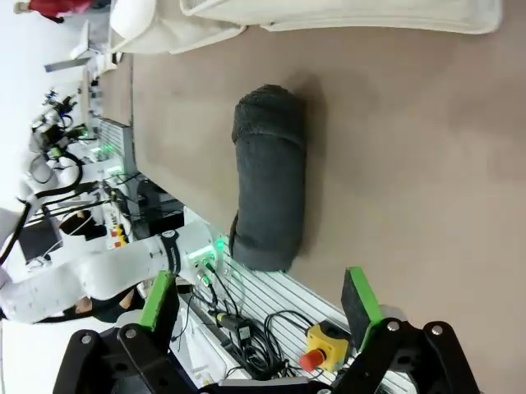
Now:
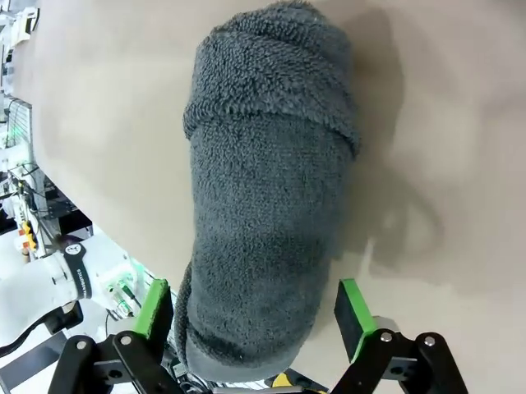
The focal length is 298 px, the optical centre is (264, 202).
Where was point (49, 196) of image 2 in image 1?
[141, 204]
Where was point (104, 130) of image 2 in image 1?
[196, 144]
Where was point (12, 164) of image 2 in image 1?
[107, 175]
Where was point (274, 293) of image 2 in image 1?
[267, 206]
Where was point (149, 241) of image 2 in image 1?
[224, 212]
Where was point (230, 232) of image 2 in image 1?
[249, 179]
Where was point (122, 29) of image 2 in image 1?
[203, 83]
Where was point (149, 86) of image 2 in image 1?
[222, 119]
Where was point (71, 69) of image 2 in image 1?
[169, 104]
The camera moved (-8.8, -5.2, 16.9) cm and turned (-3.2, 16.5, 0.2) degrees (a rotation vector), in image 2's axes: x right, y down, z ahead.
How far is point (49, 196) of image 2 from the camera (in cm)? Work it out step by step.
Same point in image 1: (141, 204)
Lens distortion: too large to triangulate
Depth by eye ≈ 130.1 cm
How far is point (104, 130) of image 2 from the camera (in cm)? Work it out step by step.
Same point in image 1: (196, 144)
Lens distortion: too large to triangulate
Depth by eye ≈ 30.3 cm
